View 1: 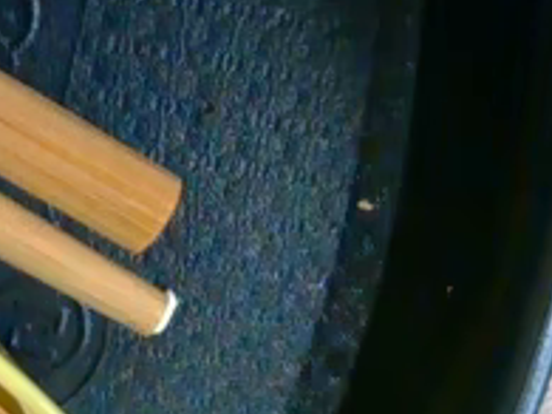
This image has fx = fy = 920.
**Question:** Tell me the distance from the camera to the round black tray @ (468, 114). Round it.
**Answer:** about 12 centimeters

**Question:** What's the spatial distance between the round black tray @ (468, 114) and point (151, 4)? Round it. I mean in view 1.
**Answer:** about 4 centimeters

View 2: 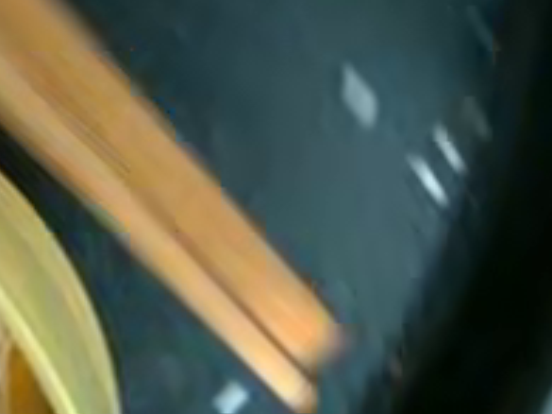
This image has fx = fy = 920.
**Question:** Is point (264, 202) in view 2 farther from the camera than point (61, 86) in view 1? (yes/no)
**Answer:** yes

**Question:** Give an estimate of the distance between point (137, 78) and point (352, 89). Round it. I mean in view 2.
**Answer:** about 4 centimeters

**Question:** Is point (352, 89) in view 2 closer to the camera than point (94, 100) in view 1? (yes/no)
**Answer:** no

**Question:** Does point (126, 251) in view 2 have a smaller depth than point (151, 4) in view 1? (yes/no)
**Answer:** no

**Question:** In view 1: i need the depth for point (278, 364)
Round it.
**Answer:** about 13 centimeters

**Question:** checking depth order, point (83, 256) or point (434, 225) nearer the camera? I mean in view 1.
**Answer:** point (83, 256)

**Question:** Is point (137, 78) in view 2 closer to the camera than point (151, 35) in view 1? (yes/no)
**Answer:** no

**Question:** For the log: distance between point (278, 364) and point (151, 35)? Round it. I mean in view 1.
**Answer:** about 5 centimeters

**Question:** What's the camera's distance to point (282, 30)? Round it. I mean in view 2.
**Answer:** about 15 centimeters

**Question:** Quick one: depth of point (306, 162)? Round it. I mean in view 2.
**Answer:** about 16 centimeters

